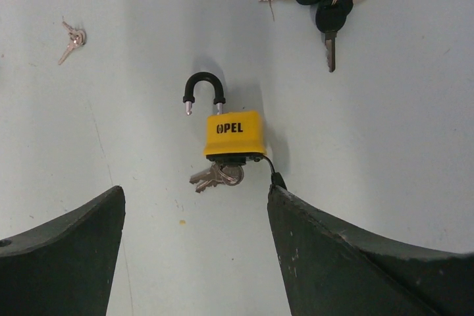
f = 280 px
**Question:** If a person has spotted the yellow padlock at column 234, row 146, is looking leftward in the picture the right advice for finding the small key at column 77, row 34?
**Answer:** yes

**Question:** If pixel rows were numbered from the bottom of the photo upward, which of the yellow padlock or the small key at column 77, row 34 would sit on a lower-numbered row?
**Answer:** the yellow padlock

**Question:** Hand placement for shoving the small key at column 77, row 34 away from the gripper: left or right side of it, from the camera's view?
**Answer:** right

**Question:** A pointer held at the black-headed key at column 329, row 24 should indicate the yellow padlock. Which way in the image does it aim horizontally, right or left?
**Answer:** left

